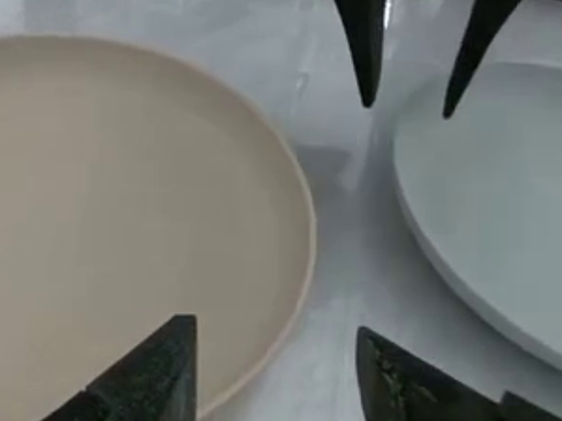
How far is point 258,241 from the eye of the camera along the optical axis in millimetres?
236

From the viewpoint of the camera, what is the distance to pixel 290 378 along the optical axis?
218 mm

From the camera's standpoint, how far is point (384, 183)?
0.295 metres

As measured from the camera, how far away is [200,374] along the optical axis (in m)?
0.196

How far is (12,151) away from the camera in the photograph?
0.827ft

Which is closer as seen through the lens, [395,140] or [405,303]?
[405,303]

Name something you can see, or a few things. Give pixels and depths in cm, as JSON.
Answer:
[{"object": "beige plate", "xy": [21, 230], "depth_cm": 23.1}]

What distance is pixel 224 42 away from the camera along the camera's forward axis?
1.134 ft

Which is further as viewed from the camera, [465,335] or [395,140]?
[395,140]

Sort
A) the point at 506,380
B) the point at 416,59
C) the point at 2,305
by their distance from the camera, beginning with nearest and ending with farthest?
1. the point at 2,305
2. the point at 506,380
3. the point at 416,59

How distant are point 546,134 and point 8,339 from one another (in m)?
0.278

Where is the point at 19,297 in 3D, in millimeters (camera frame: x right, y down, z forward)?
(-95, 32, 211)

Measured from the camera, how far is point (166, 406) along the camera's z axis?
73 mm

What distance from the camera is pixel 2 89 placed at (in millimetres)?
259

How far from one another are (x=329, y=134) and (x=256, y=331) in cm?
13.5

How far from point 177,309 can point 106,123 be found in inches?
3.85

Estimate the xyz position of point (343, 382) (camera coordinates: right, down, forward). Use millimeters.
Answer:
(22, 62, 222)

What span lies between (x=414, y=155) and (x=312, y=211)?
7.7 centimetres
